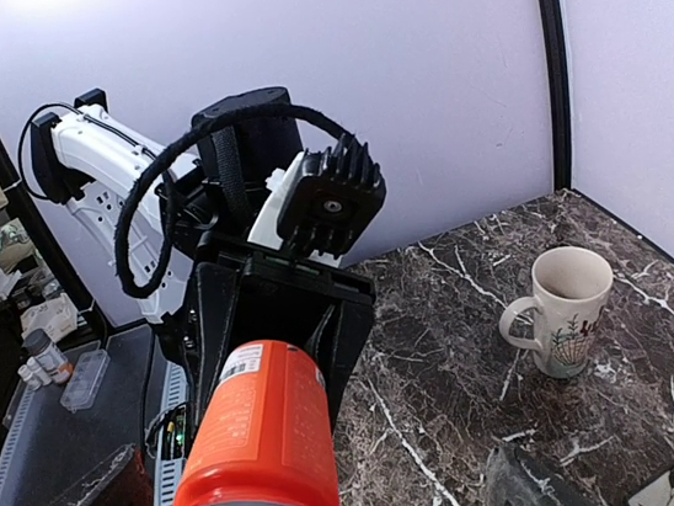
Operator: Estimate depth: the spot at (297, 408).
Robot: Around 13.6 cm.
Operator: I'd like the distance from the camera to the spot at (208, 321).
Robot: Around 18.1 cm.
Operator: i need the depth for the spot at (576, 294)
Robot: Around 43.7 cm.
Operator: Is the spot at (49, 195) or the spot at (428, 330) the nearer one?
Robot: The spot at (49, 195).
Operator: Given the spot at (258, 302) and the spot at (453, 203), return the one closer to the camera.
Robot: The spot at (258, 302).
